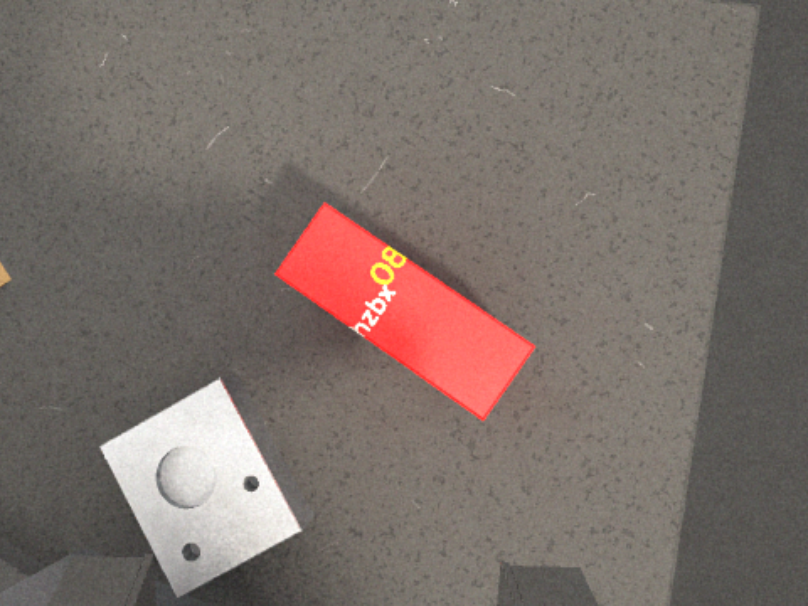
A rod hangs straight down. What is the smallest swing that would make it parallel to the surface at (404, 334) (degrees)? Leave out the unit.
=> 90
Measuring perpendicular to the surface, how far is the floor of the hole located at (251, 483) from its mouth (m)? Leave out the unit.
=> 0.011
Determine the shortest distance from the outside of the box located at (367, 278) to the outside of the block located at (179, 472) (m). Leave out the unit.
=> 0.042
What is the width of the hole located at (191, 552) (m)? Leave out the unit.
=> 0.007
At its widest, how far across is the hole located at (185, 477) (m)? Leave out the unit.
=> 0.022
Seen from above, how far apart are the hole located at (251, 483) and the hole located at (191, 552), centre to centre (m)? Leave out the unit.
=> 0.032
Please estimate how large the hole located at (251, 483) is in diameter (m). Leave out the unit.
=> 0.006
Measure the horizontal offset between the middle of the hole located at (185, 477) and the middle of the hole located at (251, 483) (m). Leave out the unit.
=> 0.024
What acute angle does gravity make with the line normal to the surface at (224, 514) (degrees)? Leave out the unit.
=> 0
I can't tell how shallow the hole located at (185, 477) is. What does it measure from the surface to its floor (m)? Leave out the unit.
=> 0.005
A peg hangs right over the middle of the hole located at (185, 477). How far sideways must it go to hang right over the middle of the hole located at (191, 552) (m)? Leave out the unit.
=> 0.026
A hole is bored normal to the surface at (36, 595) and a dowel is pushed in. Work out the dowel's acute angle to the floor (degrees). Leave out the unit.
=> 0
